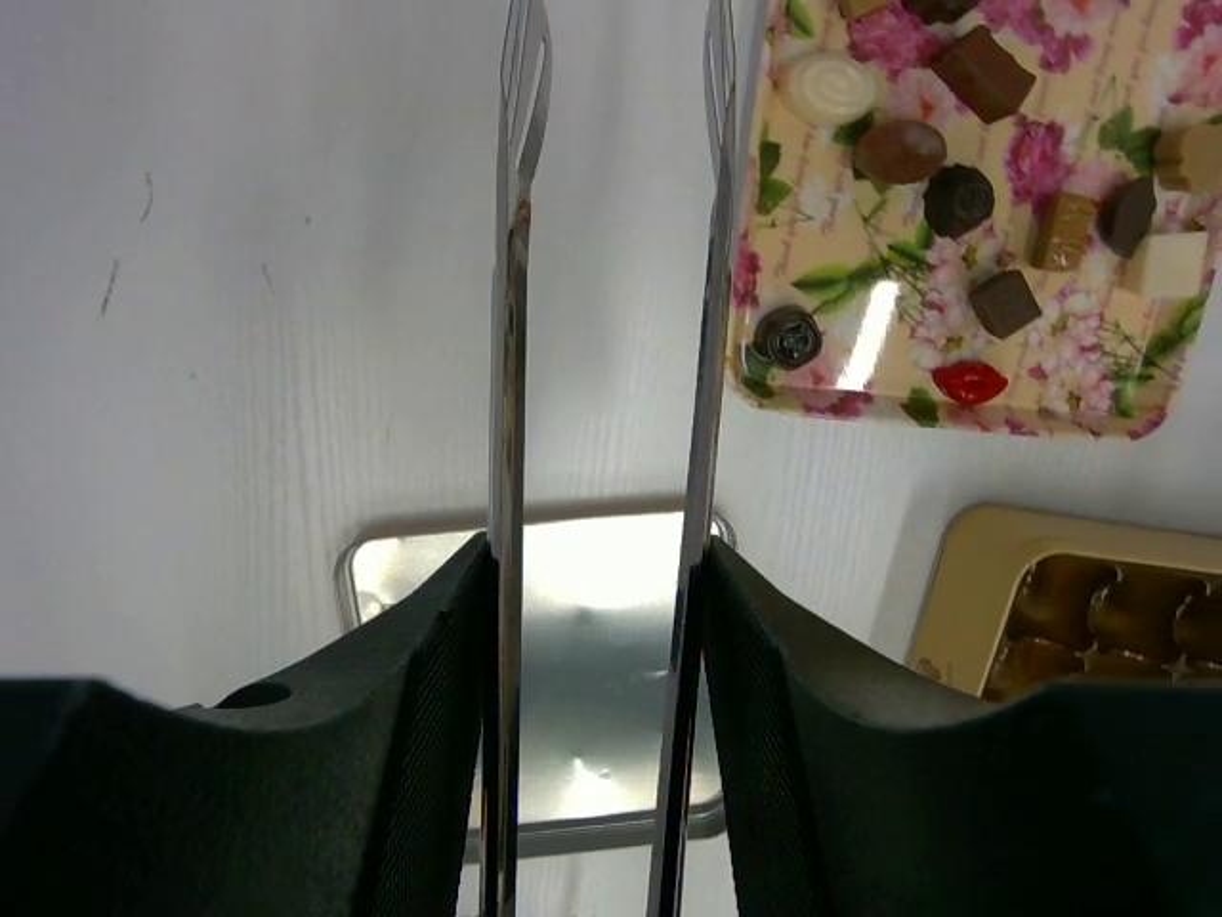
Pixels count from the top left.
(1) what length is the caramel block seen at (x=978, y=67)
(Unit: metres)
Solution: 0.037
